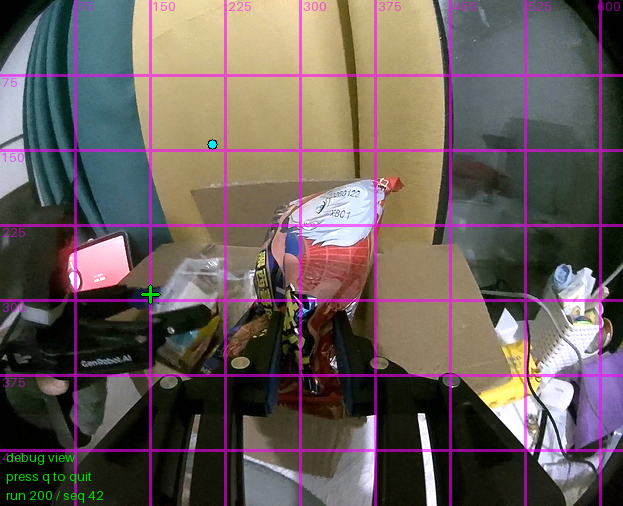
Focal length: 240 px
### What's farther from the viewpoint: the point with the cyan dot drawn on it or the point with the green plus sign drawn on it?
the point with the cyan dot drawn on it

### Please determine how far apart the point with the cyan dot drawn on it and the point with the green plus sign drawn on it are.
20.3 centimetres

